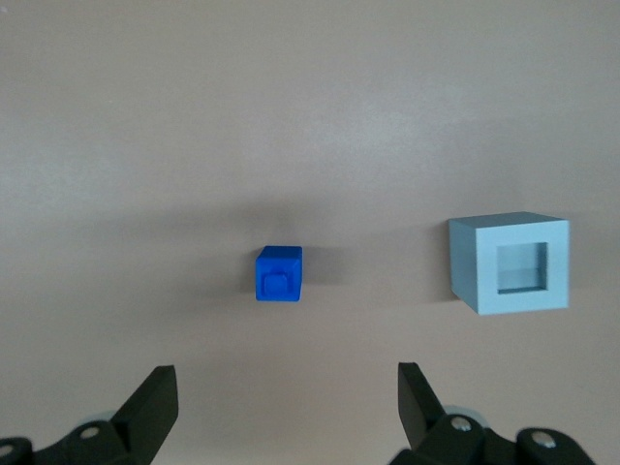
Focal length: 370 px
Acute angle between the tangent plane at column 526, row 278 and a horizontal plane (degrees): 4°
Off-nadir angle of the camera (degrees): 10°
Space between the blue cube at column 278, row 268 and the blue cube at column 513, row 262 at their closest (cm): 16.9 centimetres
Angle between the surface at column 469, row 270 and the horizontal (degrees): 89°
